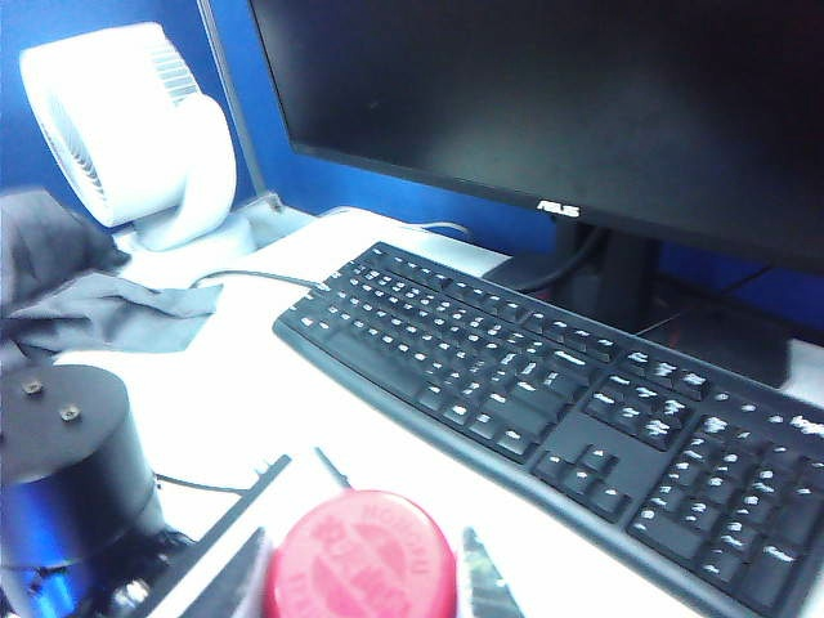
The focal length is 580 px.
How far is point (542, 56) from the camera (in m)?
0.336
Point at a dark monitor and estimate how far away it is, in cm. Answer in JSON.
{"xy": [664, 121], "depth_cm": 30.9}
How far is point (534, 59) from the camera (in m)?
0.341
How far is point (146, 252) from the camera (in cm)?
74.7
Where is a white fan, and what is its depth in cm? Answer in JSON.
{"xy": [138, 142], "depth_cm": 62.6}
